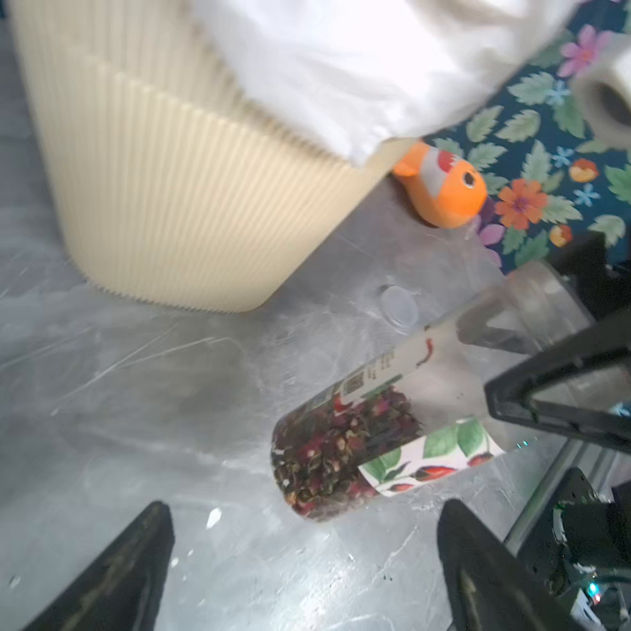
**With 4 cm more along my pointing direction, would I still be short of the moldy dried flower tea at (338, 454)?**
yes

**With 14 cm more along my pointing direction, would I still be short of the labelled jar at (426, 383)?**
no

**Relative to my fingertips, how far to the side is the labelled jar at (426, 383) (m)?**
My estimate is 0.049 m right.

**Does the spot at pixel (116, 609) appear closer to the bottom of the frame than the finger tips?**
Yes.

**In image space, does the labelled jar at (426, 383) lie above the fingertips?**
Yes.

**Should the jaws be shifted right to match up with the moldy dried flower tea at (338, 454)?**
yes

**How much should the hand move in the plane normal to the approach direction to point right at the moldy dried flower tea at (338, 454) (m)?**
Move 0.013 m right and 0.053 m down.

